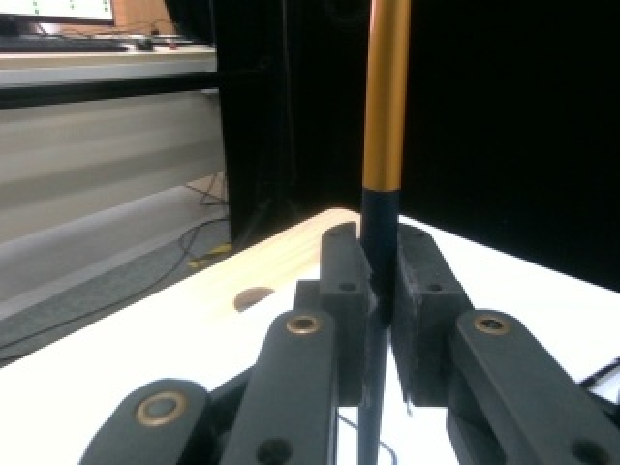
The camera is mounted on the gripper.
the surface at x=330, y=33 camera range (cm):
123.5
the surface at x=99, y=163 camera range (cm):
138.1
the surface at x=465, y=159 camera range (cm):
107.1
